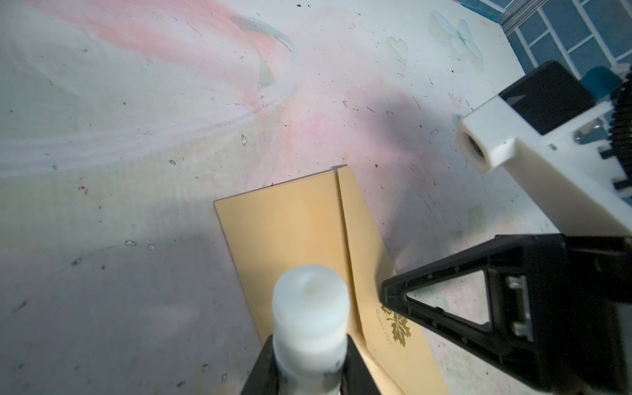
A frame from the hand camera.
If you stretched a string from the surface at [67, 110] straight to the surface at [308, 77], how long would it be (cm)? Format: JSON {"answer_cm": 16.6}
Need depth of the surface at [109, 70] from the camera. Measure in cm. Format: JSON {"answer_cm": 13.5}
Looking at this photo, is the surface at [67, 110] farther from the camera than the surface at [406, 21]? Format: JSON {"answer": false}
